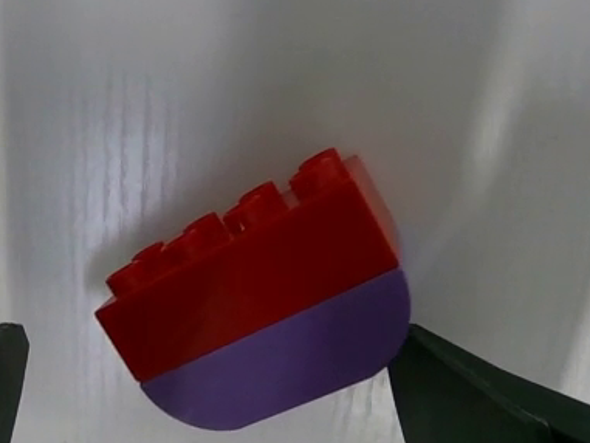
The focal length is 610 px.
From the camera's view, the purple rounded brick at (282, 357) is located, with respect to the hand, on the right.
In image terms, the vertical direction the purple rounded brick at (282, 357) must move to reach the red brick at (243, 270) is up.
